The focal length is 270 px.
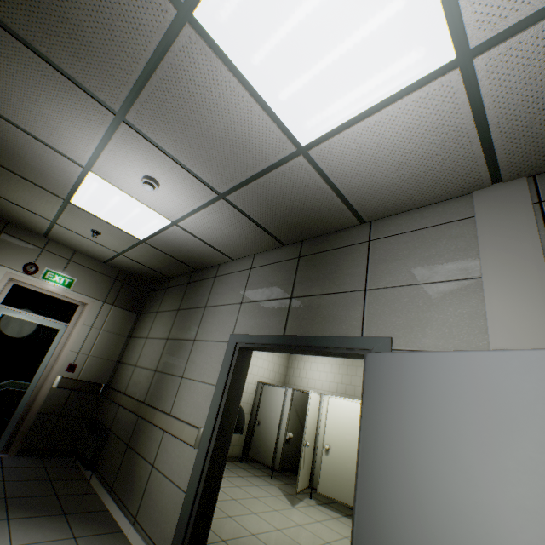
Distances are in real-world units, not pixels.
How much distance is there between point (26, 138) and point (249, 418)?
7329mm

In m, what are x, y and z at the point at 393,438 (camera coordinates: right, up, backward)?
(0.68, -0.93, -1.53)

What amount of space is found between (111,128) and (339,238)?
2215mm

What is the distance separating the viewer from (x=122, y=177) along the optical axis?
9.07ft

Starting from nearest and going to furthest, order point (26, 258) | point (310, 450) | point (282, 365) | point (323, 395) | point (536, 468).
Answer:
point (536, 468), point (26, 258), point (310, 450), point (323, 395), point (282, 365)

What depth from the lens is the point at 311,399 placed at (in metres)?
5.61

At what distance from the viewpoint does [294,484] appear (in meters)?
6.11

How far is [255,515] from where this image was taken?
13.5ft

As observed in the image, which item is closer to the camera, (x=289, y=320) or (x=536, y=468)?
(x=536, y=468)

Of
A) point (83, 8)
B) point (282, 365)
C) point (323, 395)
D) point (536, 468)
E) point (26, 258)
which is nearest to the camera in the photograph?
point (536, 468)

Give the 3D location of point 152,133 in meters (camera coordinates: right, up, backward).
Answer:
(-0.95, 1.10, -2.16)

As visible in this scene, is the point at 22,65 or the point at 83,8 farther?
the point at 22,65

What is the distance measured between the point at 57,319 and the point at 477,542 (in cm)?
607

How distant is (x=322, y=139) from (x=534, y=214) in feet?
4.62

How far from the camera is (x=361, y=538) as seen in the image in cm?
147

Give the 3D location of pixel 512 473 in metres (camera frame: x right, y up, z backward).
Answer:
(0.95, -0.79, -1.08)

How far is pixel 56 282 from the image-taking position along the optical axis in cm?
484

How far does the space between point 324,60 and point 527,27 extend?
2.90 ft

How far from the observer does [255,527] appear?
3.74m

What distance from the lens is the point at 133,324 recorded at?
564 cm

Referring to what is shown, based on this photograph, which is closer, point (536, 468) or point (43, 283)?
point (536, 468)

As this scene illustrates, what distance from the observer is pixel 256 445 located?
684 centimetres

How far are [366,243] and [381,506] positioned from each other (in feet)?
6.10
